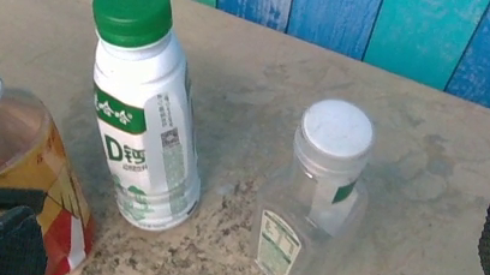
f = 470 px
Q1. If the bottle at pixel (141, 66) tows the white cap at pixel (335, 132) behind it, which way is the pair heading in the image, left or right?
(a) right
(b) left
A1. (b)

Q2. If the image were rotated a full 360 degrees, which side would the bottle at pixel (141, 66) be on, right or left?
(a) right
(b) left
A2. (b)

